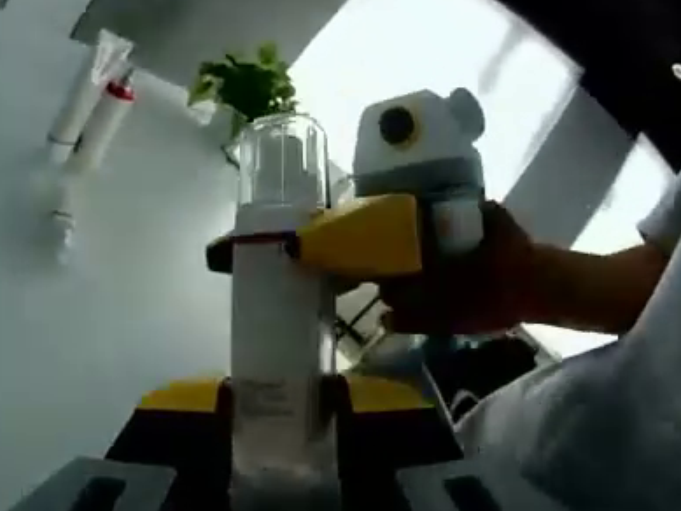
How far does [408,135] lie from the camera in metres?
0.20

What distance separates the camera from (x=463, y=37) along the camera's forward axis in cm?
227.9

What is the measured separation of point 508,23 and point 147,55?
9.695 feet

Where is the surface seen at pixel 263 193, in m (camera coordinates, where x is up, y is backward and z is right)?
(0.018, -0.103, -0.022)

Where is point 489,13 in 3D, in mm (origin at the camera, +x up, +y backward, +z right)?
(1764, -2221, 1210)

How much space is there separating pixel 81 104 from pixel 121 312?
0.25m

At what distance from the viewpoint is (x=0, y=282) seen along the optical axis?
196 mm

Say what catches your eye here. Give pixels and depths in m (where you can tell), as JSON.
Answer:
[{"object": "clear cap", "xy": [282, 160]}, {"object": "potted plant", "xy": [247, 86], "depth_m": 1.044}, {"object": "white pump bottle", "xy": [279, 331], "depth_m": 0.098}, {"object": "small tube", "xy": [60, 226], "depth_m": 0.265}]

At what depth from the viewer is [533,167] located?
92.10 inches

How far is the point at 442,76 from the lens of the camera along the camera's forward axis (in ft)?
7.69

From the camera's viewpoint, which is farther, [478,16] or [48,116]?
[478,16]

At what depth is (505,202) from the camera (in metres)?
2.40

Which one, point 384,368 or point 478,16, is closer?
point 384,368

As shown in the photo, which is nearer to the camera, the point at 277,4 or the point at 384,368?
the point at 384,368

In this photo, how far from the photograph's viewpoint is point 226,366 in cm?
34.7

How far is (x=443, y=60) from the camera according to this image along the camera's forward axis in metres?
2.32

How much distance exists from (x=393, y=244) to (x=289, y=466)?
7.4 cm

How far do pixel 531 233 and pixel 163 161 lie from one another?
8.014ft
